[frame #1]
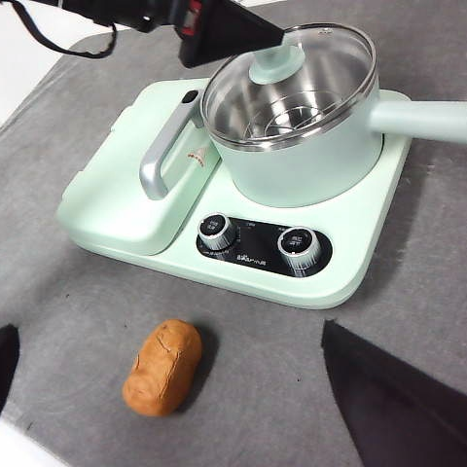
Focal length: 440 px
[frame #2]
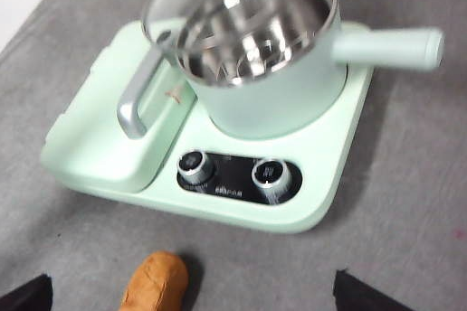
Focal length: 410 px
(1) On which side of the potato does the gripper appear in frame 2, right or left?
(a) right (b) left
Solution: a
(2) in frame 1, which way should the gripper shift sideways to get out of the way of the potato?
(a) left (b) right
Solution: b
